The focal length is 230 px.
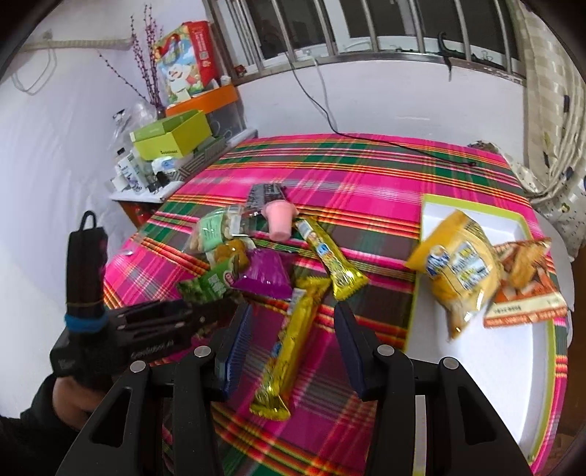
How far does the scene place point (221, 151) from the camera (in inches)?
27.17

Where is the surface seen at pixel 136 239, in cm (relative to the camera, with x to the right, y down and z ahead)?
(-34.1, -2.0, 40.8)

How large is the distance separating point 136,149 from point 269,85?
54.1cm

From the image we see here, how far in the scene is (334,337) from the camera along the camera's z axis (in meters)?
0.186

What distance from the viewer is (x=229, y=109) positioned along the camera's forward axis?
72.8cm

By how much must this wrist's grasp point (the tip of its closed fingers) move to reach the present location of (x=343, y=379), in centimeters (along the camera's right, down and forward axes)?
(4.1, 7.0, 3.0)

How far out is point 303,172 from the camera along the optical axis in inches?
16.09

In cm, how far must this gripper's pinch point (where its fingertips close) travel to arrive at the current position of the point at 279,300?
10.1

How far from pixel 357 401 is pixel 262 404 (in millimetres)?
75

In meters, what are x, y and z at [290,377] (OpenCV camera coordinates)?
(-0.002, 0.102, 0.157)

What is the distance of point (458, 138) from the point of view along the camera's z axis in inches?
18.96

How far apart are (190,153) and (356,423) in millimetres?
724

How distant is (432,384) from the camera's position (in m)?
0.059

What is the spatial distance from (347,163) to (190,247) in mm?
316

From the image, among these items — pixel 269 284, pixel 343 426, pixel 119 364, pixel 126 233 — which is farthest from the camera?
pixel 126 233

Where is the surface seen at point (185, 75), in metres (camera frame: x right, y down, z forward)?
(-0.385, -0.627, 0.566)

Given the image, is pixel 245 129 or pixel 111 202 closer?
pixel 245 129

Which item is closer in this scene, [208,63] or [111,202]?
[208,63]

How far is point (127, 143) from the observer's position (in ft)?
2.048

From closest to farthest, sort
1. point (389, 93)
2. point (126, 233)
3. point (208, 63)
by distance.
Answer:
point (389, 93)
point (208, 63)
point (126, 233)

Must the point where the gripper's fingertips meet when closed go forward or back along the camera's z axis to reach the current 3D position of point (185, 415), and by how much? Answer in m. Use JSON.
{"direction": "back", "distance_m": 0.085}

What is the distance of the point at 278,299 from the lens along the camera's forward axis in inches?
9.02

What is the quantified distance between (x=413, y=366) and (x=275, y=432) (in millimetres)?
138

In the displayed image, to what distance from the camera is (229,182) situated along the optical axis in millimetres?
456

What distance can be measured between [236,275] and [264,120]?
779mm

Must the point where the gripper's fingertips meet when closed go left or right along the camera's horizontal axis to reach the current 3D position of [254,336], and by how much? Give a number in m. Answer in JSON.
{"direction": "left", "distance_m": 0.038}

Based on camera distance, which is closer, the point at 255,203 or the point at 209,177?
the point at 255,203
